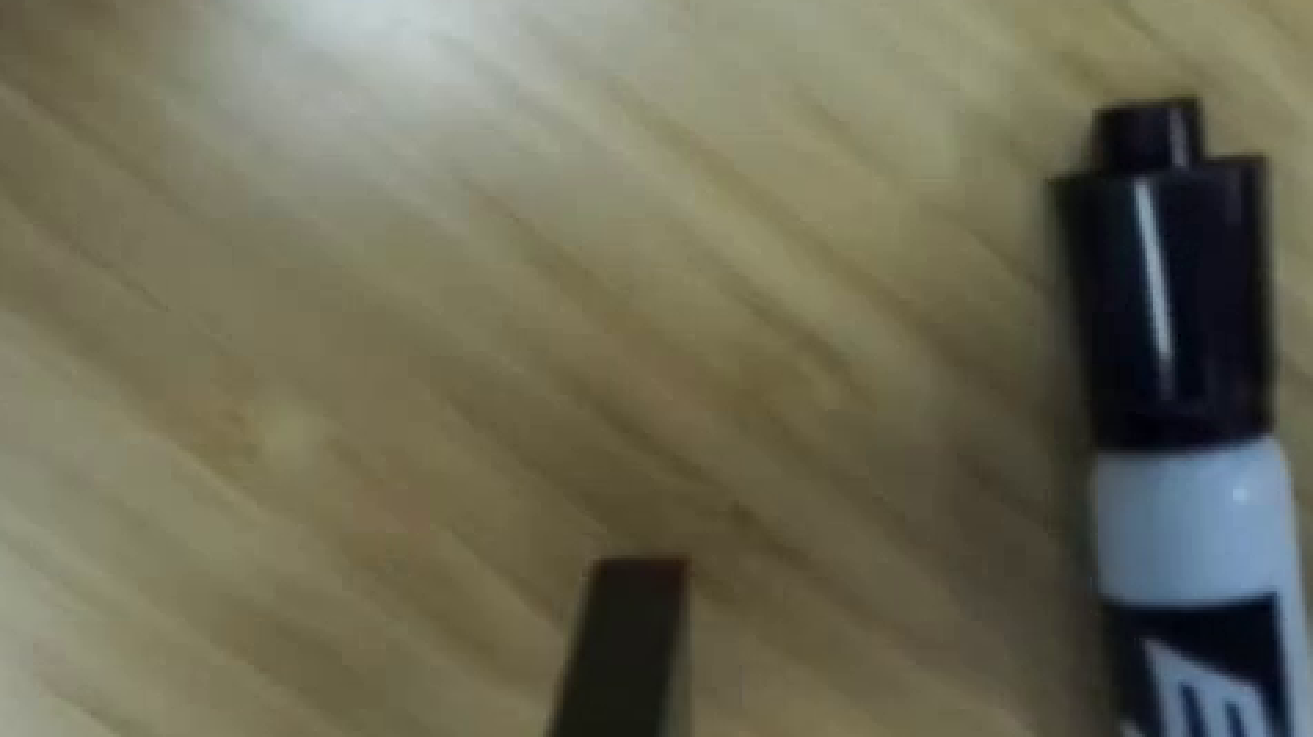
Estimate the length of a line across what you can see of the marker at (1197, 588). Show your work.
True size ≈ 1.6 cm
Edges: (1101, 598), (1301, 579)
Size in pixels = √((1301 − 1101)² + (598 − 579)²) = 201 px
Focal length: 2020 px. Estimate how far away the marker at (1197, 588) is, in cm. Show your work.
Depth = focal length × true size / size in pixels = 2020 × 1.6 / 201 = 16.1 cm
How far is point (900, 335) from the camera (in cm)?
17.4
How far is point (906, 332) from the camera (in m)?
0.17
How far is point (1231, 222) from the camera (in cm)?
15.7
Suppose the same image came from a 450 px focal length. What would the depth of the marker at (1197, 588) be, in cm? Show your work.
Depth = focal length × true size / size in pixels = 450 × 1.6 / 201 = 3.6 cm
